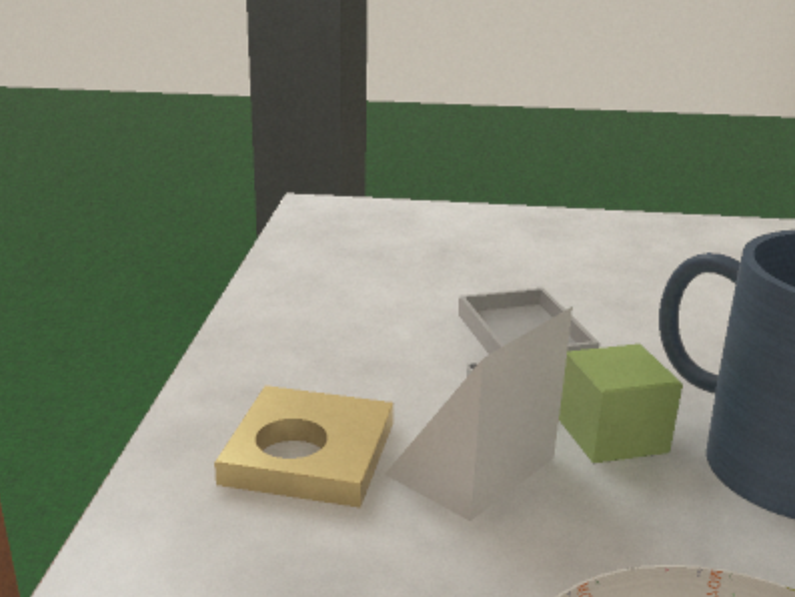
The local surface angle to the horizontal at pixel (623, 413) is 90°.
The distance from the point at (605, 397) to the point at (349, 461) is 12.4 centimeters.
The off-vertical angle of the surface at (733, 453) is 2°.
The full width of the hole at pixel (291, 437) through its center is 3.5 centimeters.
